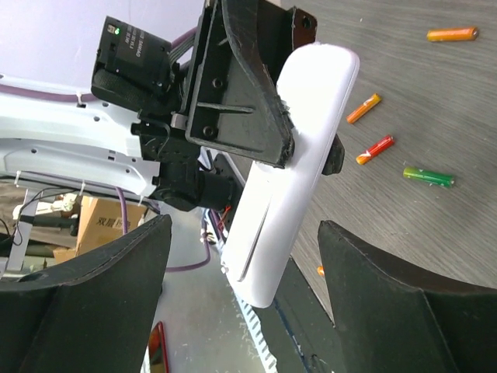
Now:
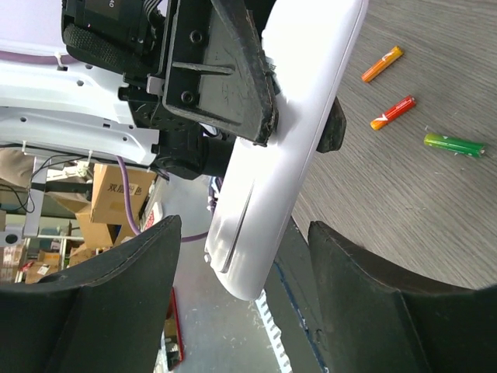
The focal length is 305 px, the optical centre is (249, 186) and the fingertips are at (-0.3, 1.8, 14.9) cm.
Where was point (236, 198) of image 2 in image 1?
[253, 216]
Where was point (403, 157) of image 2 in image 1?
[386, 188]
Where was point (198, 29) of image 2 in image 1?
[219, 77]
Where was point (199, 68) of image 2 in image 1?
[222, 108]
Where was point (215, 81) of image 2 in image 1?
[235, 118]
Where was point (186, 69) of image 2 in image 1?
[210, 108]
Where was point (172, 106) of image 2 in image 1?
[197, 138]
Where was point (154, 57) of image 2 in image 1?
[168, 98]
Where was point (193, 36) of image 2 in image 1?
[215, 83]
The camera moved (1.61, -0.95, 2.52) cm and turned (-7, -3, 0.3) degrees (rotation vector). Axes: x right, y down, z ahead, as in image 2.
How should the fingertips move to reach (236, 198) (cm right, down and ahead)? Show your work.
Same point in image 1: (253, 216)
Lens distortion: small
Without the rotation = (253, 216) rotated by (7, 3, -0.3) degrees = (269, 179)
Shift in x = 269 − 236 = 33 px
Pixels from centre = 269 − 249 = 20 px
Depth = (focal length × move right − pixels from centre × move ahead) / shift = (305 × 1.61 − 20 × 2.52) / 33 = (491.05 − 50.4) / 33 = 440.65 / 33 = 13.4 cm
Right of the camera = (x − centre x) × depth / focal length = (236 − 249) × 13.4 / 305 = -0.6 cm
Down from the camera = (y − centre y) × depth / focal length = (198 − 186) × 13.4 / 305 = 0.5 cm
Offset = (right, down, depth) − fingertips = (-0.6, 0.5, 13.4) − (-0.3, 1.8, 14.9) = (-0.3, -1.3, -1.5) cm
Is that point where the fingertips would close? no
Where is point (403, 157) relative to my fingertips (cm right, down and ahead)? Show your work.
Same point in image 1: (386, 188)
Lens distortion: small
Without the rotation = (386, 188) rotated by (7, 3, -0.3) degrees = (407, 149)
Shift in y = 149 − 157 = -8 px, too small to triangulate
Estimated depth ≈ 27.2 cm
Right of the camera = (x − centre x) × depth / focal length = (403 − 249) × 27.2 / 305 = 13.7 cm
Down from the camera = (y − centre y) × depth / focal length = (157 − 186) × 27.2 / 305 = -2.6 cm
Offset = (right, down, depth) − fingertips = (13.7, -2.6, 27.2) − (-0.3, 1.8, 14.9) = (14.0, -4.4, 12.3) cm
Is that point where the fingertips would close? no
